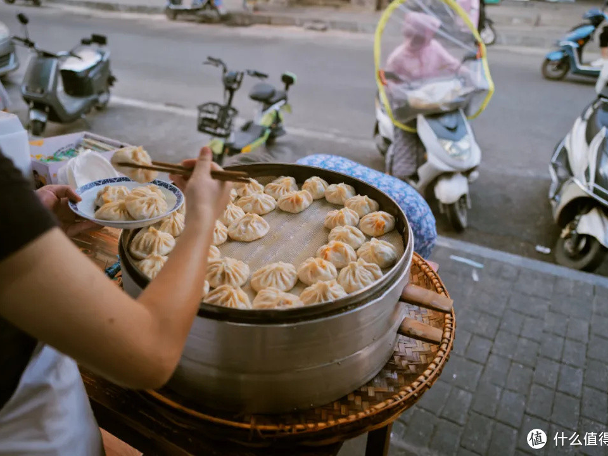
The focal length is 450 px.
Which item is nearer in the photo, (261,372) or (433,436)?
(261,372)

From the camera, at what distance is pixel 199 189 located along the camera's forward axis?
1.18 meters

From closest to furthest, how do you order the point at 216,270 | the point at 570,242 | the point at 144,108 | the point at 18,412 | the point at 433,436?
the point at 18,412 → the point at 216,270 → the point at 433,436 → the point at 570,242 → the point at 144,108

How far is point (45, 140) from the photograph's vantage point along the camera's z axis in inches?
111

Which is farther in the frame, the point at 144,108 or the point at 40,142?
the point at 144,108

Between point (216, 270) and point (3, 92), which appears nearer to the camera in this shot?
point (216, 270)

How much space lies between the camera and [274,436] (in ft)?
4.62

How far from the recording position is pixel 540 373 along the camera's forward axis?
10.4 feet

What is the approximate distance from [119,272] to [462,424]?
2271 mm

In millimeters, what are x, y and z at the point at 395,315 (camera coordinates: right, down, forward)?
(339, 324, 1684)

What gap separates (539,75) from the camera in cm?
907

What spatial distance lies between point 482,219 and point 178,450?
13.9 ft

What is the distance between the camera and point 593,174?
3978 millimetres

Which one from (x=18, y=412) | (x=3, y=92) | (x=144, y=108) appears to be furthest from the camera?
(x=144, y=108)

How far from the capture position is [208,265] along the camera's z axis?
1.78m

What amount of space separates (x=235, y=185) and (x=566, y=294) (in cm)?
308

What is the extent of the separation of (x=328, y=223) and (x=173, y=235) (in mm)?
718

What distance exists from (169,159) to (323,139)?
2.24 meters

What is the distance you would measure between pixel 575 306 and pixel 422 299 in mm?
2707

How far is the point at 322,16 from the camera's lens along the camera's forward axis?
1378 cm

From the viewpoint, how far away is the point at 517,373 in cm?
318

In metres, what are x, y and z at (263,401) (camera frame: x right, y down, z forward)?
(-0.13, 0.57, 1.47)

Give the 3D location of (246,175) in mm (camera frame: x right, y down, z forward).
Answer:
(-180, -166, 1410)
